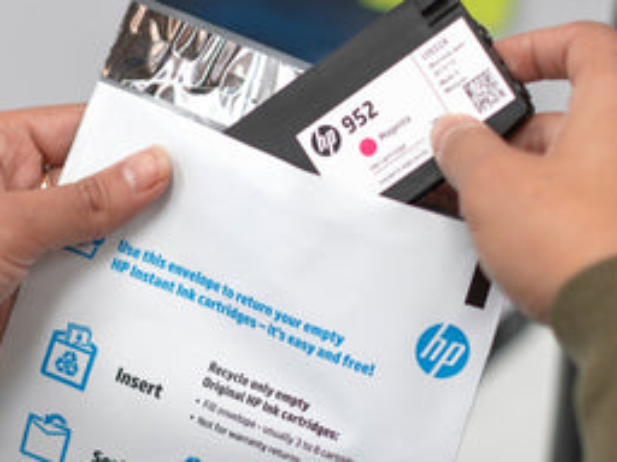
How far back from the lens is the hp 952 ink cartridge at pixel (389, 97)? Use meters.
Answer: The depth is 0.630 m.
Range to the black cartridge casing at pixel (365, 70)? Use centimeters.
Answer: About 63.2 cm from the camera.
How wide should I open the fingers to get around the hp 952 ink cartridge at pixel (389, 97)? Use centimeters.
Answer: Looks like 6.3 cm.
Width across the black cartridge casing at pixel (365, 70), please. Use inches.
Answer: 2.5 in, roughly.
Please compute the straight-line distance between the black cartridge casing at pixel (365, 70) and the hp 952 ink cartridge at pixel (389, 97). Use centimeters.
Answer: Estimated: 1.3 cm.
